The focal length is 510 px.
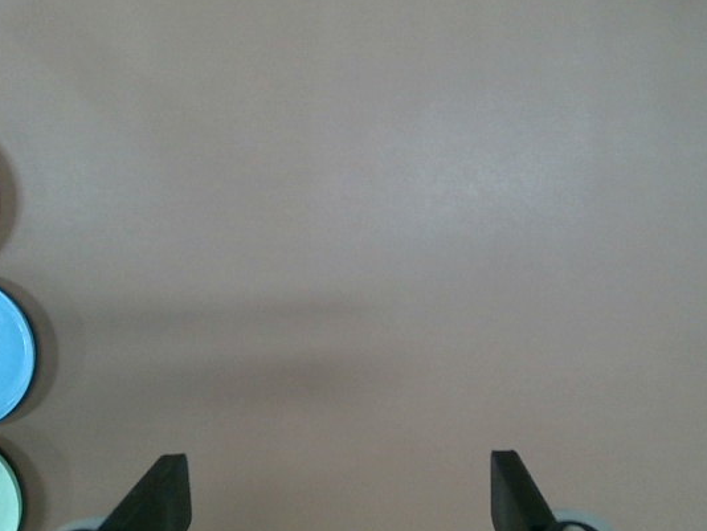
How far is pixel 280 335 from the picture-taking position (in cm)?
64.3

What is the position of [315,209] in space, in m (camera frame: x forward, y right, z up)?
(0.629, -0.045, 0.068)

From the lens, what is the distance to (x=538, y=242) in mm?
612

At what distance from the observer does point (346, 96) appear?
2.021 feet

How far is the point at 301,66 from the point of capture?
2.025ft

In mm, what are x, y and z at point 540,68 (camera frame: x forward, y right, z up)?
(597, 222, 234)

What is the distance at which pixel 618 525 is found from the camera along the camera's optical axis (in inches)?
24.84

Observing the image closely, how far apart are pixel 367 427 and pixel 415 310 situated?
0.160 meters

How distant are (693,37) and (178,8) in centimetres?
61.1

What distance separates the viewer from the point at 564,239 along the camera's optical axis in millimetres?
610

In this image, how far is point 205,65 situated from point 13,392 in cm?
47.3

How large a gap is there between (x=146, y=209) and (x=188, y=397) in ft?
0.794

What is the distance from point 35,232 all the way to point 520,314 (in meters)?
0.614

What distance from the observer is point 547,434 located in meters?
0.629

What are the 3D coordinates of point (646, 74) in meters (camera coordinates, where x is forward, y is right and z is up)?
(0.589, 0.346, 0.225)

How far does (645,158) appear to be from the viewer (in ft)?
1.955

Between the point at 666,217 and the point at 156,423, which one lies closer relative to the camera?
the point at 666,217

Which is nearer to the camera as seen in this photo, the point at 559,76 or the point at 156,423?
the point at 559,76

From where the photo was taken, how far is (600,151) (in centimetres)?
59.9

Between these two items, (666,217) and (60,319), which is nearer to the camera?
(666,217)

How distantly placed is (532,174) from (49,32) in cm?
60.9
